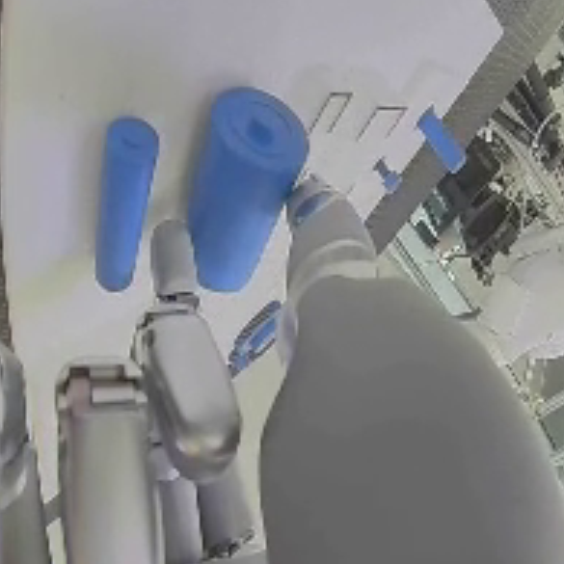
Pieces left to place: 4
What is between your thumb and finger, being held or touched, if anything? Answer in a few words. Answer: A thick blue cylinder
camera to the thin blue peg at (128,198) distance pls
Roughly is fine. Answer in a sentence. Answer: Measured from the camera, the thin blue peg at (128,198) is 99 millimetres away.
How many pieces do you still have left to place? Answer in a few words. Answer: 4 pieces
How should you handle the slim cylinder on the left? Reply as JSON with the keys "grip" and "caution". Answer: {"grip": "pinch it gently around its sides", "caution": "avoid knocking it over or bumping nearby objects"}
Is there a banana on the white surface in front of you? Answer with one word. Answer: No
How much greater is the camera distance to the spot at pixel (467,7) than to the spot at pixel (1,41)? Roughly is fine. Answer in a sentence. Answer: With the spot at pixel (1,41) set to zero depth, the spot at pixel (467,7) sits at 149 millimetres.
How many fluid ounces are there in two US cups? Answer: Two US cups hold 16 US fluid ounces.
Please give distance of the thin blue peg at (128,198) from the spot at pixel (24,203). Roughly is fine. Answer in a sentence. Answer: The Euclidean distance from the thin blue peg at (128,198) to the spot at pixel (24,203) measures 30 millimetres.
